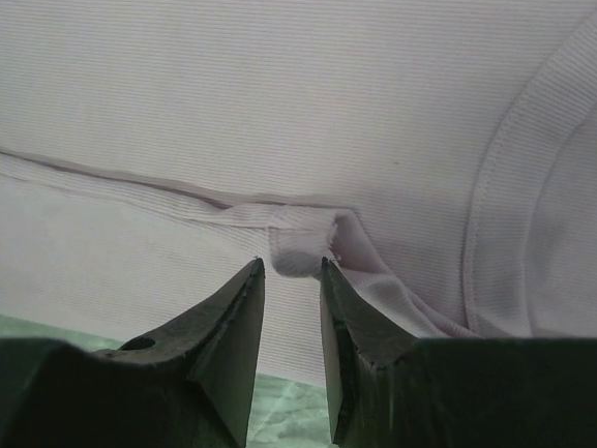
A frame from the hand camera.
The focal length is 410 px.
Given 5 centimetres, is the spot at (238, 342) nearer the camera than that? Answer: Nope
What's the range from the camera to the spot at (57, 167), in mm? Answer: Looks like 203 millimetres.
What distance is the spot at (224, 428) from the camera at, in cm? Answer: That's 8 centimetres.
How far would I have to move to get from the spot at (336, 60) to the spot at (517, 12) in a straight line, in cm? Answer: It's about 7 centimetres.
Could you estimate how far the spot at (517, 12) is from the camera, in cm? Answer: Estimated at 14 centimetres.
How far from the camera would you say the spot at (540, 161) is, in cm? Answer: Roughly 16 centimetres from the viewpoint.
